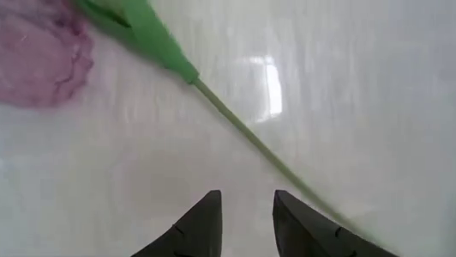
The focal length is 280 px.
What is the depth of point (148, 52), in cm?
16.2
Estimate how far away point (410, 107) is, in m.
0.168
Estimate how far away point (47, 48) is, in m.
0.159
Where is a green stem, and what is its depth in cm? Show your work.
Location: (291, 176)
Opposite edges: (194, 82), (350, 230)
Span in pixels = √((350 - 194)² + (230 - 82)²) = 215 px
Actual span ≈ 12.9 cm
Depth = focal length · actual span / span in pixels = 280 · 12.9 / 215 = 16.8 cm
